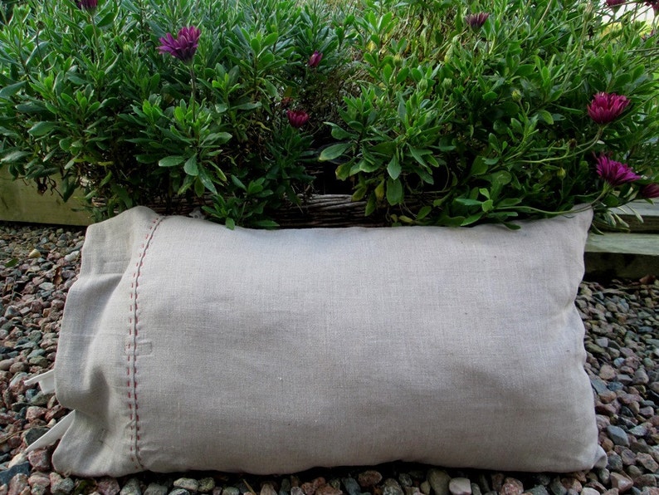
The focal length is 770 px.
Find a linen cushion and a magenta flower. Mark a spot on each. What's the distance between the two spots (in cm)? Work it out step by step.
Linen cushion: pixel (323, 348), depth ≈ 80.1 cm
Magenta flower: pixel (615, 171), depth ≈ 84.1 cm
Difference in the image plane ≈ 36.9 cm
Depth difference = 84.1 − 80.1 = 4.0 cm
Distance = √(difference in the image plane² + depth difference²) = √(36.9² + 4.0²) = 37.1 cm
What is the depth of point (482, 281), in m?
0.83
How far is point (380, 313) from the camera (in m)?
0.81
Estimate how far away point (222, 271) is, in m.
0.82
